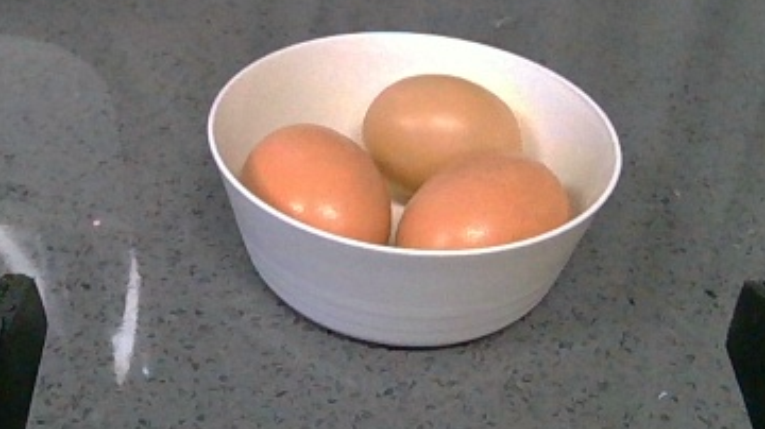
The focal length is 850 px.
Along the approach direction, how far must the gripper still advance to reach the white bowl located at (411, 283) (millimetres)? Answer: 86
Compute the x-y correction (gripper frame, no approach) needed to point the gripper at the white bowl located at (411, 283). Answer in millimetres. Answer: right: 19, down: 73
